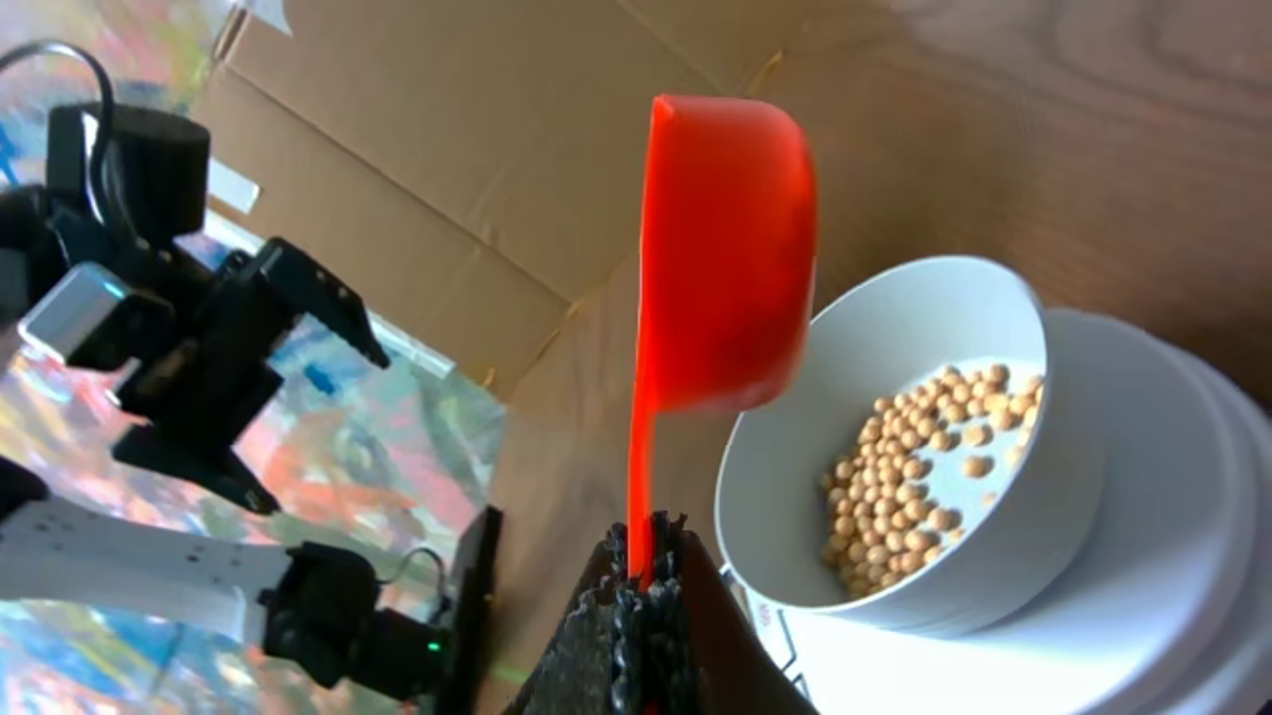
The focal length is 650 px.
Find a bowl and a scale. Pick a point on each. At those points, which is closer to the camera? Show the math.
Bowl: pixel (947, 310), depth ≈ 21.0 cm
Scale: pixel (1141, 636), depth ≈ 14.5 cm
Compare the depths: 14.5 < 21.0
Closer to the camera: scale
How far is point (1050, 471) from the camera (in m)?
0.145
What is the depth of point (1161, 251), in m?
0.238
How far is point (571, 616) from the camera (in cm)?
7.4
